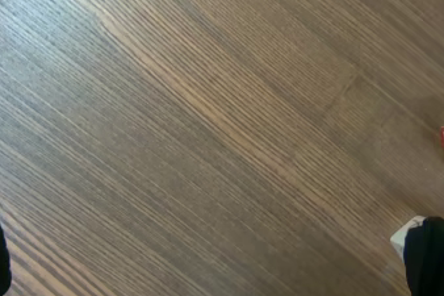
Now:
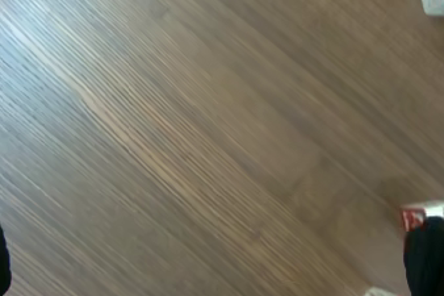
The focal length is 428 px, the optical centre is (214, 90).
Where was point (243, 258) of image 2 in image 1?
[276, 181]
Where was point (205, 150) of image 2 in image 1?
[233, 72]
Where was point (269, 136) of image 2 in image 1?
[301, 55]
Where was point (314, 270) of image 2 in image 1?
[349, 191]
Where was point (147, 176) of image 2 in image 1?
[174, 101]
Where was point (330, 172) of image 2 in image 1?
[366, 92]
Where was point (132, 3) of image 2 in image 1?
out of view
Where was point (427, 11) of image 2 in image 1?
out of view
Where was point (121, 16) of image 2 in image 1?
out of view
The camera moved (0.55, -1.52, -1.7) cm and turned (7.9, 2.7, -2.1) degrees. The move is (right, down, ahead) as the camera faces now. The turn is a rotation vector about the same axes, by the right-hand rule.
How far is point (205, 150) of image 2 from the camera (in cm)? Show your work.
Match in image 1: (233, 72)
Lens distortion: small
Without the rotation = (233, 72) rotated by (-7.9, -2.7, 2.1) degrees = (212, 131)
Disparity in y = 131 - 150 = -19 px
Pixels from centre = 131 - 90 = 41 px
Depth = (focal length * move down - pixels from centre * move ahead) / disparity = (428 * (-1.52) - 41 * (-1.7)) / (-19) = (-650.56 - (-69.7)) / (-19) = -580.86 / (-19) = 30.6 cm
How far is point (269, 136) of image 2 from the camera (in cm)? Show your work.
Match in image 1: (301, 55)
Lens distortion: small
Without the rotation = (301, 55) rotated by (-7.9, -2.7, 2.1) degrees = (280, 117)
Disparity in y = 117 - 136 = -19 px
Pixels from centre = 117 - 90 = 27 px
Depth = (focal length * move down - pixels from centre * move ahead) / disparity = (428 * (-1.52) - 27 * (-1.7)) / (-19) = (-650.56 - (-45.9)) / (-19) = -604.66 / (-19) = 31.8 cm
